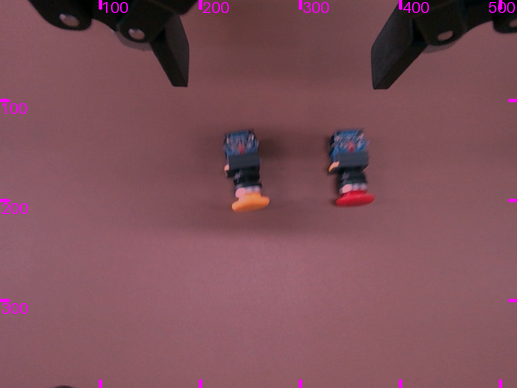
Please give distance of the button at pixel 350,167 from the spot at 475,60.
218 mm.
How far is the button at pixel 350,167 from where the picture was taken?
329 mm.
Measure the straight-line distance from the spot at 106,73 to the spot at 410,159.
367 mm.
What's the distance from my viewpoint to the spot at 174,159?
348 mm.
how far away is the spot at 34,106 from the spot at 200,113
193 mm.
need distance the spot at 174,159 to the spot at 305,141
148 mm.
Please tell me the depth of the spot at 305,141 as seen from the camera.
354 mm.
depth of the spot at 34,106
359 mm.
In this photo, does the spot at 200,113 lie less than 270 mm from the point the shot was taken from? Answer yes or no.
No.
